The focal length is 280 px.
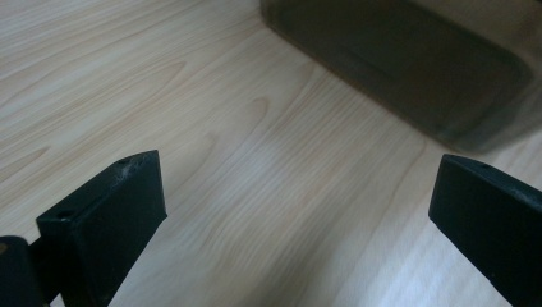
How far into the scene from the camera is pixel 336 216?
14.6 cm

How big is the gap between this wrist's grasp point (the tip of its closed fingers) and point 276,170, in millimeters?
44

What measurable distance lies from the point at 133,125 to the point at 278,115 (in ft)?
0.29

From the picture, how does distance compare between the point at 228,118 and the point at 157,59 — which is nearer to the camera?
the point at 228,118

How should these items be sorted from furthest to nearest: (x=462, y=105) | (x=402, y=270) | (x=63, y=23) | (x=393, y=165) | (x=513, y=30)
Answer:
(x=513, y=30), (x=63, y=23), (x=462, y=105), (x=393, y=165), (x=402, y=270)

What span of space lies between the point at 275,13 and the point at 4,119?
19.9 cm

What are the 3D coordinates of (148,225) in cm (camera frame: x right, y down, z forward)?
(-3.5, 2.0, 7.9)

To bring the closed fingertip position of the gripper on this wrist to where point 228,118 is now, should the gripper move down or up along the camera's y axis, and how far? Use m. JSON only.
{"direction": "up", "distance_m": 0.030}

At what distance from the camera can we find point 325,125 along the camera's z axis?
0.17 metres

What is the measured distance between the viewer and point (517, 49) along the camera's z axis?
22.0 cm

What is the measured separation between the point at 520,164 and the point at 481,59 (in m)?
0.09

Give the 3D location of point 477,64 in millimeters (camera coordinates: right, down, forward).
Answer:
(157, -68, 209)

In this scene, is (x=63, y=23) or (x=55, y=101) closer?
(x=55, y=101)

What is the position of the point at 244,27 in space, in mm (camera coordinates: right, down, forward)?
(-21, -99, 218)

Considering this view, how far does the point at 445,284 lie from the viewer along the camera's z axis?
0.13m

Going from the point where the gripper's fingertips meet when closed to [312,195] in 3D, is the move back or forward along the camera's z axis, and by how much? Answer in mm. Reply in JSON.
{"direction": "forward", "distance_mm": 38}

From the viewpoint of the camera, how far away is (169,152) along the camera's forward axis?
0.524 ft

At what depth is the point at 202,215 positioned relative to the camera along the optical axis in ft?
0.47

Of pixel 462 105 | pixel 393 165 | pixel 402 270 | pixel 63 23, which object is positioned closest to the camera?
pixel 402 270

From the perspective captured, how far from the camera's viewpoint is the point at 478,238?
0.237 feet

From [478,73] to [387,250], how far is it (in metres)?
0.16

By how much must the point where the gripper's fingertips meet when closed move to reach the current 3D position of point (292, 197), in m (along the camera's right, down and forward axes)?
(0.002, 0.016, 0.037)

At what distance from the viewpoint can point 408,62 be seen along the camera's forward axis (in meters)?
0.21

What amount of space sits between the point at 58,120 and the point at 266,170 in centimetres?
13.1

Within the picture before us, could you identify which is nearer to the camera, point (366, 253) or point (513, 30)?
point (366, 253)

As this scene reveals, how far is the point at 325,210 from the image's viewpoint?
147mm
